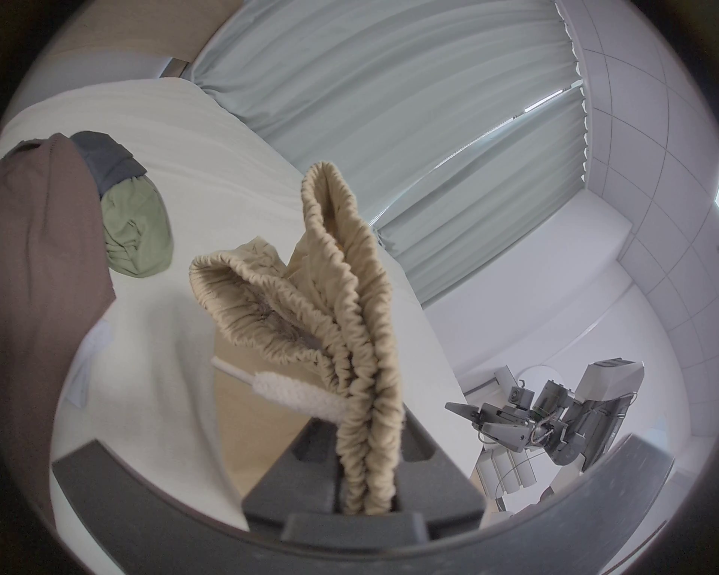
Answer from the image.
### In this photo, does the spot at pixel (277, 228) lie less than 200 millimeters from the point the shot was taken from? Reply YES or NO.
NO.

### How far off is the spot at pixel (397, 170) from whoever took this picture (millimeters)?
1094 millimeters.

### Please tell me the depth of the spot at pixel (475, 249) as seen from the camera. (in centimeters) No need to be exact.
174 centimeters.

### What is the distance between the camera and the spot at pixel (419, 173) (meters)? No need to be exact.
1.13 meters.

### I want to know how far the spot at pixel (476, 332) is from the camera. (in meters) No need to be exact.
1.87 meters.

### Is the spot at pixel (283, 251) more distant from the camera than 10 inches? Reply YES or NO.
YES.

